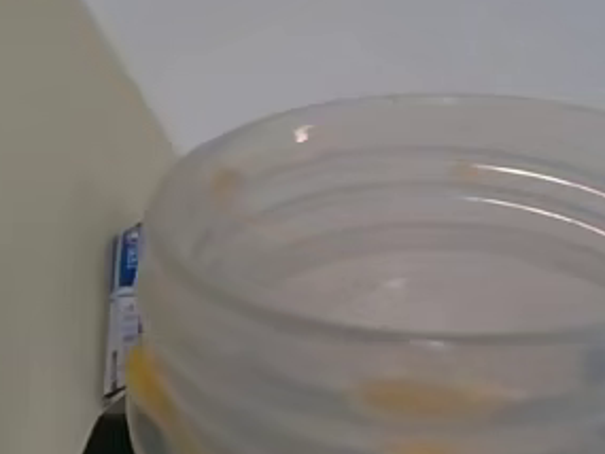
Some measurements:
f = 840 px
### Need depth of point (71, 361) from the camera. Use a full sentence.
From where the picture was taken, point (71, 361) is about 0.405 meters away.

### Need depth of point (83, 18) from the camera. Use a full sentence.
From where the picture was taken, point (83, 18) is about 0.701 meters away.

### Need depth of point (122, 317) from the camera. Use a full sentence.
From where the picture was taken, point (122, 317) is about 0.447 meters away.

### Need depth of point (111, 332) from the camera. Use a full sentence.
From where the picture was taken, point (111, 332) is about 0.438 meters away.

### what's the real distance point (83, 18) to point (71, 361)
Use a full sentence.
The real-world distance between point (83, 18) and point (71, 361) is approximately 0.383 meters.

